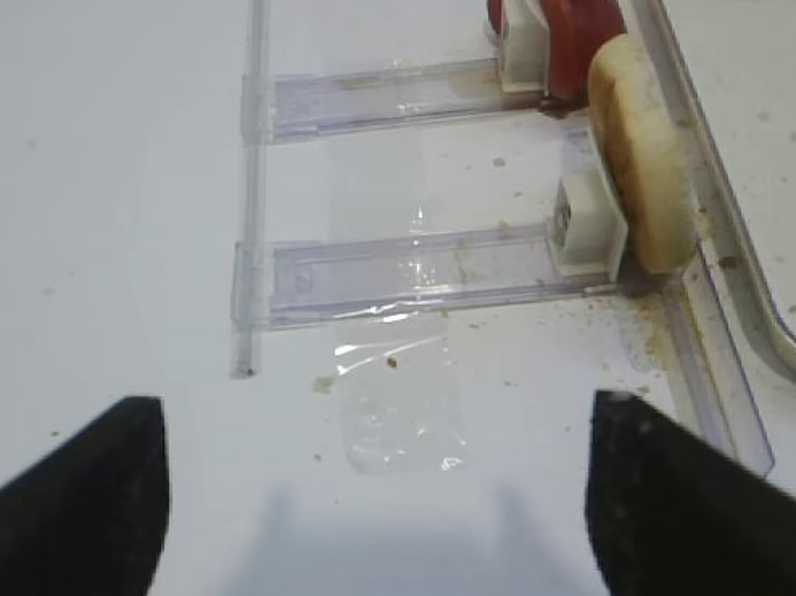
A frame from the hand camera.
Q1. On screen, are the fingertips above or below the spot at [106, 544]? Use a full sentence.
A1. In the 2D image, the fingertips are above the spot at [106, 544].

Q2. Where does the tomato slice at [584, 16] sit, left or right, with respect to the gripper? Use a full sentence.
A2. The lateral correction needed for the tomato slice at [584, 16] is to the right.

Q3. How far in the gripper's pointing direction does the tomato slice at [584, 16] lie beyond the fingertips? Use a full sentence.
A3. Projected onto the approach axis, the distance from the fingertips to the tomato slice at [584, 16] comes to 24.0cm.

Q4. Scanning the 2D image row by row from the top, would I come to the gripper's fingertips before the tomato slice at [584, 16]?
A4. No.

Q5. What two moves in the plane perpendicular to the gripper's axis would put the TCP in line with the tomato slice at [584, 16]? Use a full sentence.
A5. To center the tomato slice at [584, 16] on the tool axis, the gripper moves 8.9cm right and 4.6cm up.

